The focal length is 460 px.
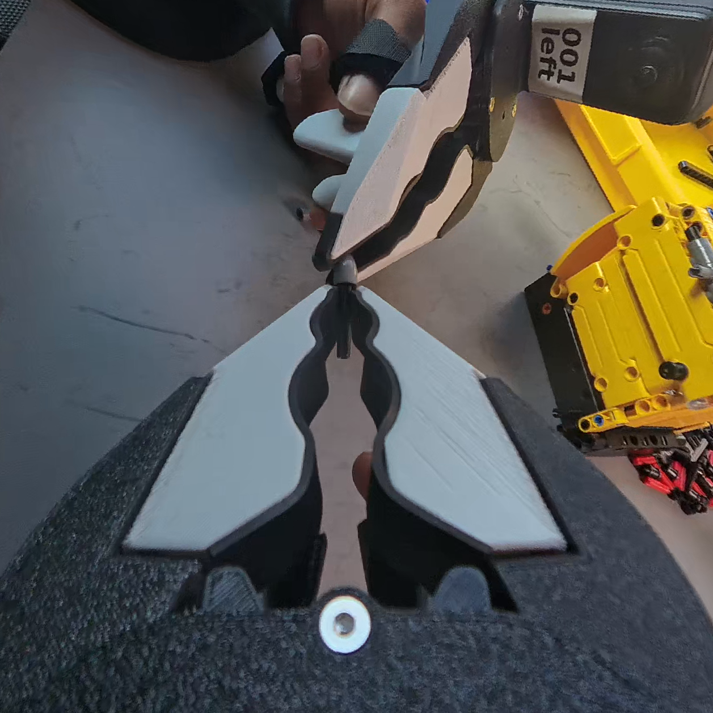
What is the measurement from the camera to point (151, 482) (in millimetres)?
73

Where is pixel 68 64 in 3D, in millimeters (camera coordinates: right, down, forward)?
(-141, -144, 211)

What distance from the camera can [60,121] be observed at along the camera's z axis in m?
0.198

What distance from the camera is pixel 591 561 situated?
64 millimetres

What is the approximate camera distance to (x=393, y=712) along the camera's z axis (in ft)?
0.156

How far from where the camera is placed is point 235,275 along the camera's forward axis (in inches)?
8.15

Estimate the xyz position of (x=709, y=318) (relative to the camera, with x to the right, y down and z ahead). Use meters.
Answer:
(0.137, -0.016, 0.180)

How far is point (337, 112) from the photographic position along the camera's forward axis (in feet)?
0.586

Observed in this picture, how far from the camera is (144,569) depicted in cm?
6.2

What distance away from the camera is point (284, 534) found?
7.1 centimetres

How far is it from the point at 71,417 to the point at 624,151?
0.397m

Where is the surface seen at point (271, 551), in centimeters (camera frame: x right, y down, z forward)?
(-1.3, 2.9, 7.1)

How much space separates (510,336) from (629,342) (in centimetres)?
6.5

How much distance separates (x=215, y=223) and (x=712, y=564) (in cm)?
32.4

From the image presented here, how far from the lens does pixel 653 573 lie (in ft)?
0.208

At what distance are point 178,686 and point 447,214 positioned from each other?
18.7cm
